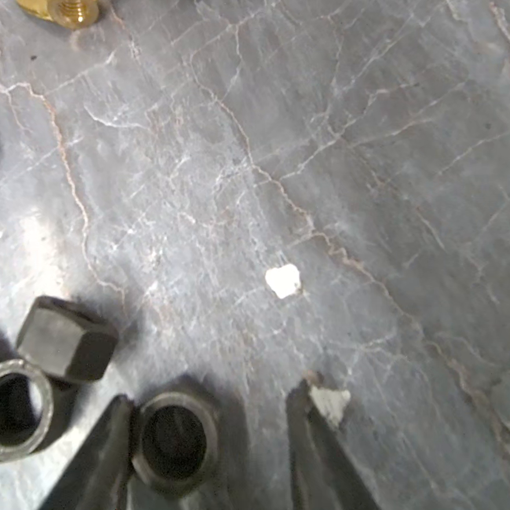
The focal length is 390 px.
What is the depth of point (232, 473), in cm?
9.6
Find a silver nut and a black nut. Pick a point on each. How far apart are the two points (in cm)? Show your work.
Silver nut: pixel (20, 415), depth ≈ 10.1 cm
Black nut: pixel (66, 343), depth ≈ 8.6 cm
Difference in the image plane ≈ 2.8 cm
Depth difference = 10.1 - 8.6 = 1.5 cm
Distance = √(difference in the image plane² + depth difference²) = √(2.8² + 1.5²) = 3.2 cm
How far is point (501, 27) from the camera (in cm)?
11.9
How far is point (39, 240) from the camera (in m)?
0.112
